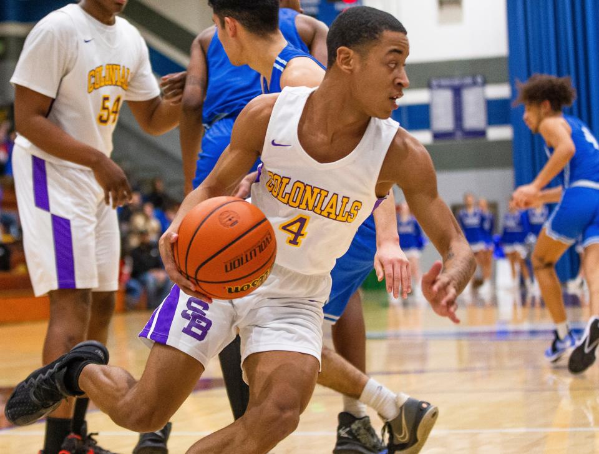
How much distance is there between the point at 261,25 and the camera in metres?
3.09

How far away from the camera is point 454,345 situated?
7.34 m

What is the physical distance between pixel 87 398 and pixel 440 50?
17.9 meters

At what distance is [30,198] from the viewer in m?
3.52

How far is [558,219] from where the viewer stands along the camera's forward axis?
231 inches

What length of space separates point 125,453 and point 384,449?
1.15 m

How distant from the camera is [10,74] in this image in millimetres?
18125

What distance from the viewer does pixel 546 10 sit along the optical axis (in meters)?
19.0

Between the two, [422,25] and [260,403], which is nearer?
[260,403]

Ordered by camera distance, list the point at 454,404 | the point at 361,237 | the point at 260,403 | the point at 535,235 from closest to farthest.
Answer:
the point at 260,403 < the point at 361,237 < the point at 454,404 < the point at 535,235

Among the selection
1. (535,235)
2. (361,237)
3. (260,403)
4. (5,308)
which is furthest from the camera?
(535,235)

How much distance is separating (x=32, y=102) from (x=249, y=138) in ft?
4.01

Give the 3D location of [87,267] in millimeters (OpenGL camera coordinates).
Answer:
(-912, -174, -3502)

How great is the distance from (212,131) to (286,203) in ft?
3.02

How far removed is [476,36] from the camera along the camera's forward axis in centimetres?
1992

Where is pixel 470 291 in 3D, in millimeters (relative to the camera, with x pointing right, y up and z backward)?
(3610, -1368, -17203)

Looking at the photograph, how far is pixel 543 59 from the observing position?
18953 millimetres

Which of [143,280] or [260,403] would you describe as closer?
[260,403]

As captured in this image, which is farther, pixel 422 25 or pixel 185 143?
pixel 422 25

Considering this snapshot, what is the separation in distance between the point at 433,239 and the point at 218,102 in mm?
1374

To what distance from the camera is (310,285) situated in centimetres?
286

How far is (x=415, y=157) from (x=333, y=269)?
2.70ft

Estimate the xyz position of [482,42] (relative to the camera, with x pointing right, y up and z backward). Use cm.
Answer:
(447, 450, -1994)
